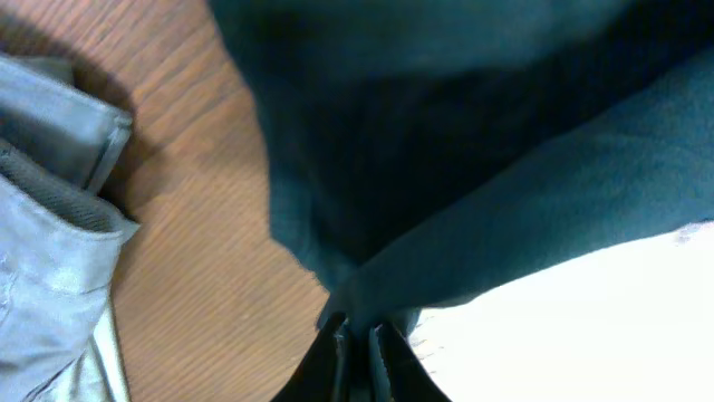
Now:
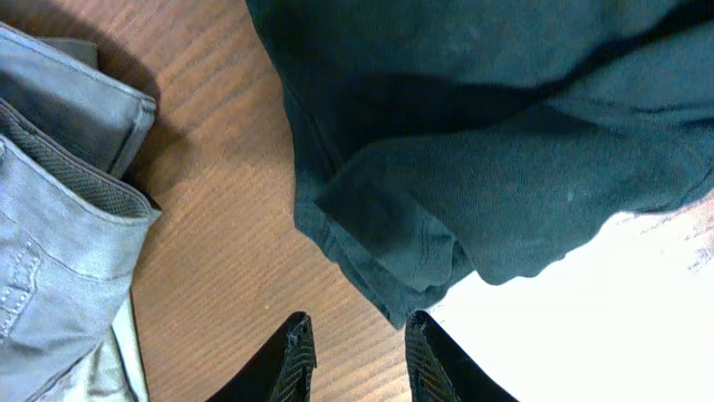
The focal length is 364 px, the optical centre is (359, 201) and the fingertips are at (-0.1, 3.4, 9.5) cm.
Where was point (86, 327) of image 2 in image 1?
[62, 342]
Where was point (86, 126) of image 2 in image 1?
[60, 144]
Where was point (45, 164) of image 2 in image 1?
[18, 182]
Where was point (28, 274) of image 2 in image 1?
[3, 290]
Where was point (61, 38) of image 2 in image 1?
[37, 57]
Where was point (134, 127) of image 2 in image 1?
[109, 143]
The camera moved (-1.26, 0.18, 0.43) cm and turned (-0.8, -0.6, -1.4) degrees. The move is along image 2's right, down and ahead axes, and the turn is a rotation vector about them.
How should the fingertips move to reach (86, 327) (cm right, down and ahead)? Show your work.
Same point in image 1: (62, 342)
Lens distortion: small, but there's too little parallax to triangulate reliably
Depth: about 17.0 cm
Right of the camera: about -13.0 cm
Down from the camera: about 6.0 cm
Offset = (right, down, depth) - fingertips = (-13.0, 6.0, 17.0) - (-0.1, 3.4, 9.5) = (-12.9, 2.6, 7.5) cm
Is that point where the fingertips would close? no
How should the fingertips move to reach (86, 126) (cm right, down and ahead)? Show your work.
Same point in image 1: (60, 144)
Lens distortion: small
With the camera's turn undone = (60, 144) rotated by (0.8, 0.6, 1.4) degrees = (67, 132)
Parallax in x = 67 - 86 = -19 px
Pixels from centre = 67 - 359 = -292 px
Depth = (focal length * move right - pixels from centre * move ahead) / parallax = (364 * (-1.26) - (-292) * 0.43) / (-19) = (-458.64 - (-125.56)) / (-19) = -333.08 / (-19) = 17.5 cm
Right of the camera: about -13.3 cm
Down from the camera: about -3.7 cm
Offset = (right, down, depth) - fingertips = (-13.3, -3.7, 17.5) - (-0.1, 3.4, 9.5) = (-13.2, -7.1, 8.0) cm
Is that point where the fingertips would close? no
